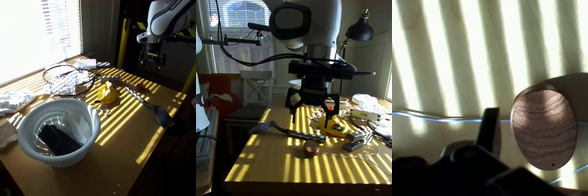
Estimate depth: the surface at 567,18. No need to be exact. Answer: 26 cm
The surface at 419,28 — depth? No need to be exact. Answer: 27 cm
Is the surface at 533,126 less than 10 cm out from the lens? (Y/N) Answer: N
